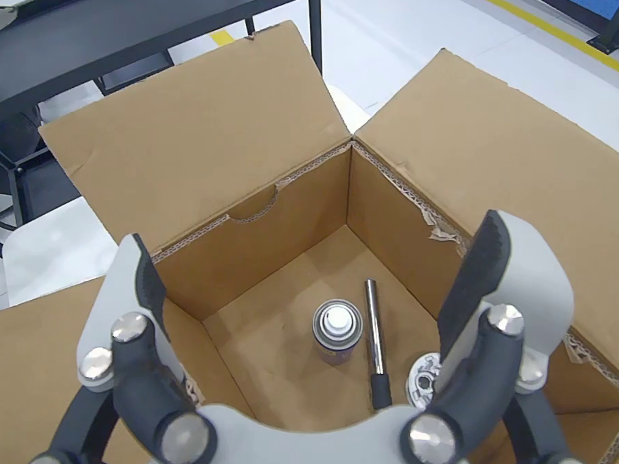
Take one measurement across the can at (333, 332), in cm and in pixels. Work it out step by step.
Real size ≈ 4.3 cm
Endpoints: (316, 338), (363, 323)
Size in the image = √((363 - 316)² + (338 - 323)²) = 49 px
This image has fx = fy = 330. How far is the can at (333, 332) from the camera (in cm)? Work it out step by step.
Distance = focal length · real size / size in the image = 330 · 4.3 / 49 = 29.0 cm
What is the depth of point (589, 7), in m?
1.674
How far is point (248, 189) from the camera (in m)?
0.291
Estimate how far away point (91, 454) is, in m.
0.065
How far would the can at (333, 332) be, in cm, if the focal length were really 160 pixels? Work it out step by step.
Distance = focal length · real size / size in the image = 160 · 4.3 / 49 = 14.0 cm
